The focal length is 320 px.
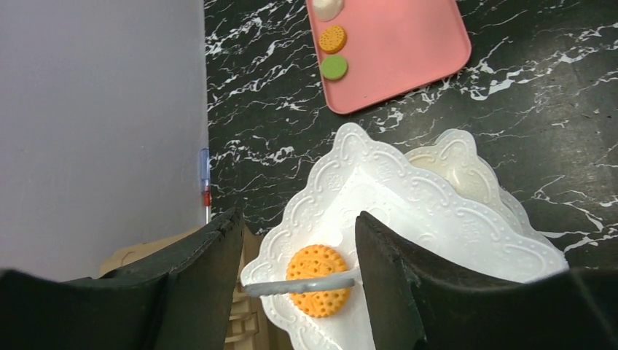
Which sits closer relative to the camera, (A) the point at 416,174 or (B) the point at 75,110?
(A) the point at 416,174

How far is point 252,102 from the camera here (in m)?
0.618

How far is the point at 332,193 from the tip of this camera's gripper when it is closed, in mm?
73

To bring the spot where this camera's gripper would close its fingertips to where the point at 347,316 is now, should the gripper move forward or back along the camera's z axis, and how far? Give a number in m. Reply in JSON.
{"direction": "forward", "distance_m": 0.055}

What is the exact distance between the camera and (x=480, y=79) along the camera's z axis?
423 mm

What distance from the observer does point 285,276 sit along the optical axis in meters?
0.234

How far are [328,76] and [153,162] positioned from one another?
347 mm

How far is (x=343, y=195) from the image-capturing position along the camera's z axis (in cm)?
21.5

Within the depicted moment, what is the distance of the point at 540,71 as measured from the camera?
391 mm

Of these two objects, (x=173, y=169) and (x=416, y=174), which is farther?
(x=173, y=169)

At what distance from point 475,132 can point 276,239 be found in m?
0.328

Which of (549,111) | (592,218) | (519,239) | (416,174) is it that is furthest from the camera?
(549,111)

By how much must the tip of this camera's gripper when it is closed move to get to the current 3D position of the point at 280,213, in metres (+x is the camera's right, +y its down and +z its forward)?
(-0.036, 0.043, 0.396)

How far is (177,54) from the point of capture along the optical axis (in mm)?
661

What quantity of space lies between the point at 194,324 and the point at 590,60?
499 mm

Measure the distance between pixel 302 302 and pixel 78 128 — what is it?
0.461 m

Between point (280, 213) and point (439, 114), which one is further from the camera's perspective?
point (280, 213)

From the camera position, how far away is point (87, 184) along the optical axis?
47.2 cm

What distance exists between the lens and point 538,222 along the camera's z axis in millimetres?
368

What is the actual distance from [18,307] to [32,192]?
0.502 meters

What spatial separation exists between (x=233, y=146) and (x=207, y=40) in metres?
0.278

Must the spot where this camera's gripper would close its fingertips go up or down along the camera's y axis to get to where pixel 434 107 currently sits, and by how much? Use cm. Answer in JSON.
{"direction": "up", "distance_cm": 11.8}

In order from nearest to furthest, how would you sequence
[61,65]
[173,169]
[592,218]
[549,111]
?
[592,218]
[549,111]
[61,65]
[173,169]

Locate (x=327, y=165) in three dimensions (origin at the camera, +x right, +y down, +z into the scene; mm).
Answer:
(17, -9, 223)

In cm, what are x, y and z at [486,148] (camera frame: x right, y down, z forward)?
(23.9, -3.9, 40.8)

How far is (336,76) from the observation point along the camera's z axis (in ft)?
1.694

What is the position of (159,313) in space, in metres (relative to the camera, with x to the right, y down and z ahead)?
(-0.029, 0.027, 0.063)
